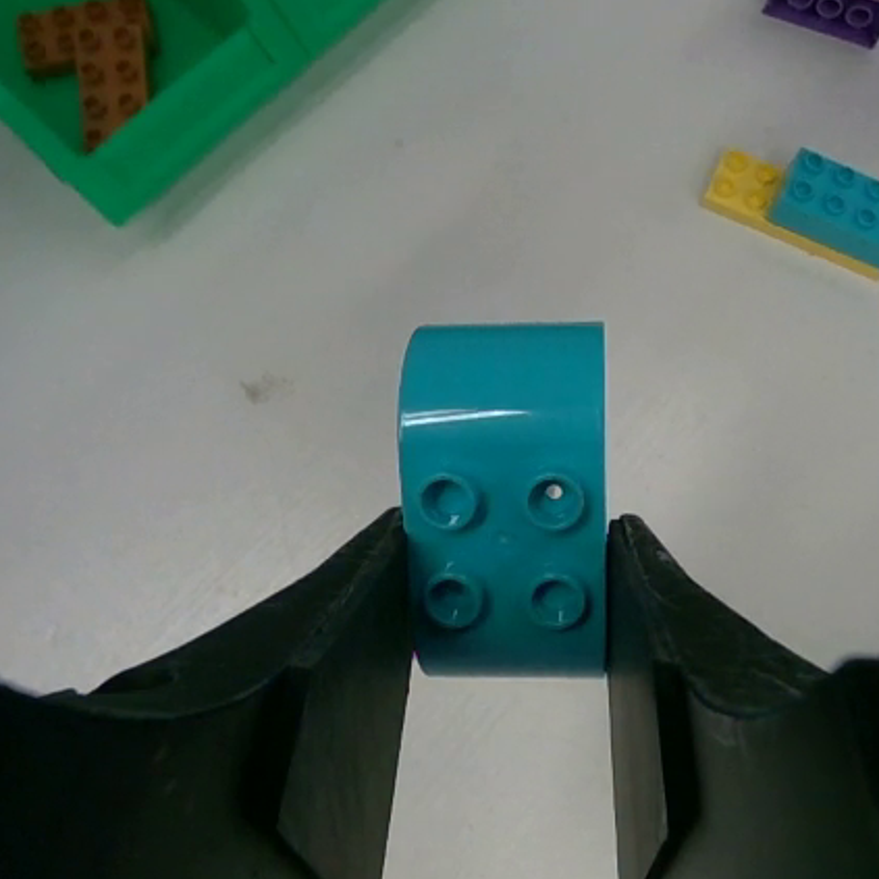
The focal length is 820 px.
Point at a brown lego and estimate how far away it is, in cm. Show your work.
Position in the image: (109, 52)
Edges: (82, 88), (149, 82)
Size in pixels = sqrt((149 - 82)^2 + (88 - 82)^2) = 67 px
Physical size ≈ 3.1 cm
Depth = focal length * physical size / size in pixels = 820 * 3.1 / 67 = 37.9 cm
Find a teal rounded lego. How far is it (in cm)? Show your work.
Position in the image: (499, 406)
Edges: (502, 325), (502, 672)
Size in pixels = 672 - 325 = 347 px
Physical size ≈ 5.7 cm
Depth = focal length * physical size / size in pixels = 820 * 5.7 / 347 = 13.5 cm
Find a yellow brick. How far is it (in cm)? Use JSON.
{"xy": [744, 185], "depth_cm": 39.5}
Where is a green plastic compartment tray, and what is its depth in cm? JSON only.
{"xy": [242, 30], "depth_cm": 36.1}
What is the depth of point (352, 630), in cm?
9.7
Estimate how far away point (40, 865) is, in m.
0.04
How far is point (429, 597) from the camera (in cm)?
13.0
